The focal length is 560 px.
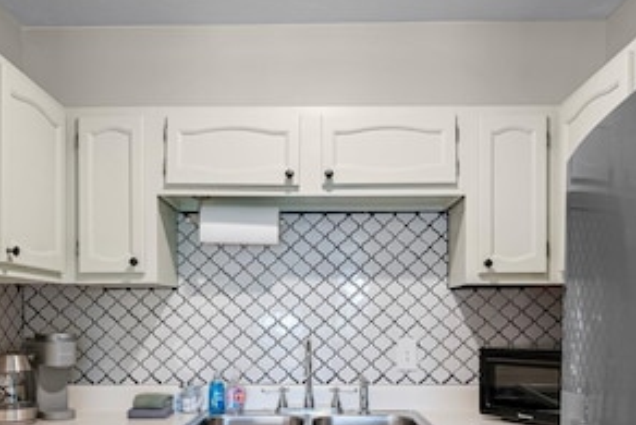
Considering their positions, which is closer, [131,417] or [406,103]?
[131,417]

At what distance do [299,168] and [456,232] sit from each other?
679mm

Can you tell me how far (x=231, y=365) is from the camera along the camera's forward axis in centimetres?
231

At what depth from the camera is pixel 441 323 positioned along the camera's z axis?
235 cm

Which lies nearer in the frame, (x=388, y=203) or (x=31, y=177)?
(x=31, y=177)

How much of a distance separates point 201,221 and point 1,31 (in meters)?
1.12

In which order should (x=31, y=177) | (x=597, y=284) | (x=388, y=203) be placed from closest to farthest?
(x=597, y=284) < (x=31, y=177) < (x=388, y=203)

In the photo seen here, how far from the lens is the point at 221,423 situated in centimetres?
219

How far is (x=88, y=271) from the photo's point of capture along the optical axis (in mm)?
2104

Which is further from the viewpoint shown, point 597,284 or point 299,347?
point 299,347

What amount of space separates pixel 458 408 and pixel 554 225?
83 centimetres

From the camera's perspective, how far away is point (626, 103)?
0.63m

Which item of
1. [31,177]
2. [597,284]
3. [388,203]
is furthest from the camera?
[388,203]

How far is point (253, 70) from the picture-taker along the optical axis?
2.53 meters

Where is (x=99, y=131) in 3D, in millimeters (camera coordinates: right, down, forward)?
(-830, -285, 2208)

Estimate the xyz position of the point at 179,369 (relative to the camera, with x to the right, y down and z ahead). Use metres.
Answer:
(-0.59, 0.67, 2.30)

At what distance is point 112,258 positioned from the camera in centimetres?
212

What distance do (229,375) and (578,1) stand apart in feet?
6.73

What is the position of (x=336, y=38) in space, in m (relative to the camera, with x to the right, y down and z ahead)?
(0.07, -0.70, 2.55)

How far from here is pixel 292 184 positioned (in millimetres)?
2151

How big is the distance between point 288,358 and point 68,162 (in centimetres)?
114

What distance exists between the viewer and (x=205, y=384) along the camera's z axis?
228 cm

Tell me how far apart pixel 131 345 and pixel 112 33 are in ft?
4.36
